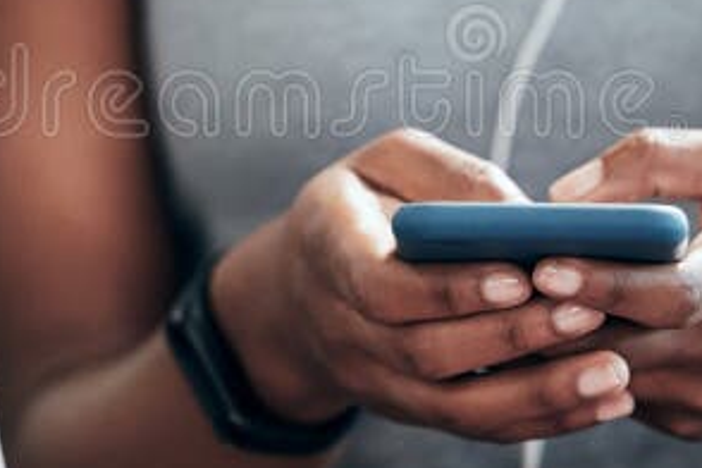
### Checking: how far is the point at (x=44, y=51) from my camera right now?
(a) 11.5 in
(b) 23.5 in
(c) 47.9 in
(c)

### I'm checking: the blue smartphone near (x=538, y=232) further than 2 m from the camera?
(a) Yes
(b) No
(b)

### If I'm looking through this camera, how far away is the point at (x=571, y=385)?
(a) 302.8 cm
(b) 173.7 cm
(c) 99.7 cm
(c)

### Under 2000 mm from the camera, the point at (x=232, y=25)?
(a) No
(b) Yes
(b)

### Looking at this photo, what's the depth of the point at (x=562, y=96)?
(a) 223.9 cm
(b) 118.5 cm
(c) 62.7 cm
(b)

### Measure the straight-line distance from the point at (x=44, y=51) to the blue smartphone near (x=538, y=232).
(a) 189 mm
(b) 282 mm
(b)

